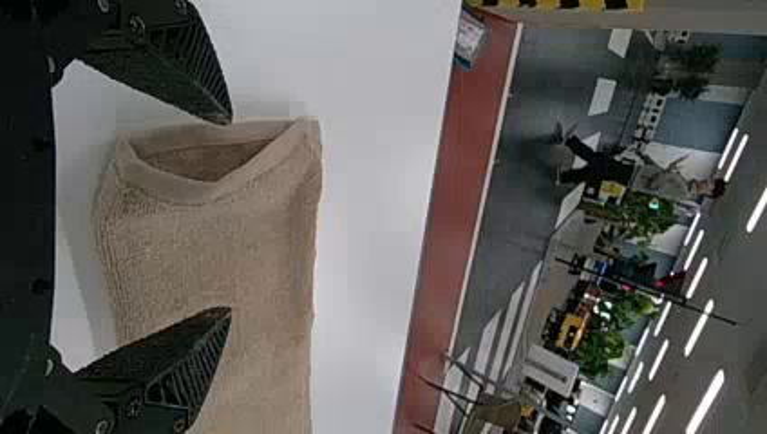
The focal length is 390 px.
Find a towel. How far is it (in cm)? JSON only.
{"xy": [208, 198], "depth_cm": 24.6}
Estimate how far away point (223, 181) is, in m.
0.248
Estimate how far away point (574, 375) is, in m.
7.016
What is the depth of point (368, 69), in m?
0.359
